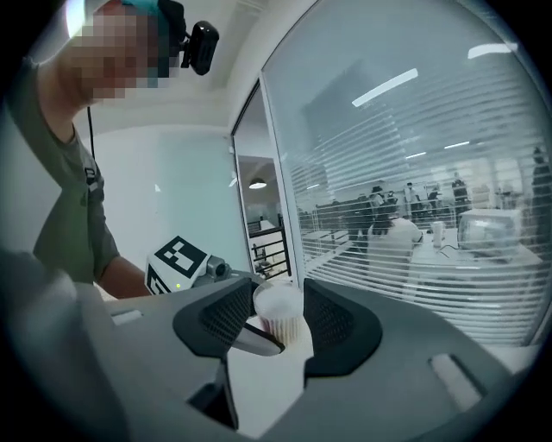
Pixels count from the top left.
What distance separates the spot at pixel x=392, y=153 from the camera?
0.28 meters
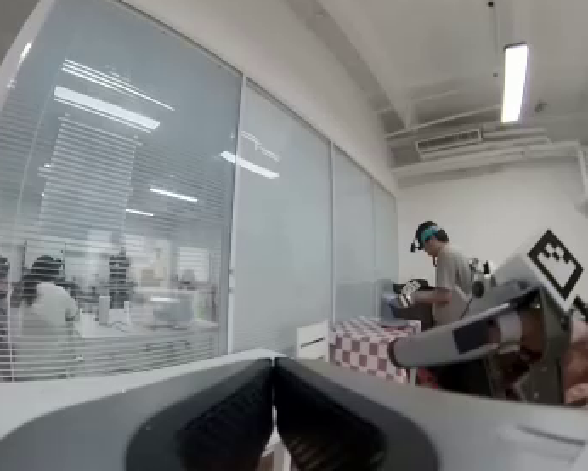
What distance separates the spot at pixel x=286, y=90 from the camera?
1.73 meters
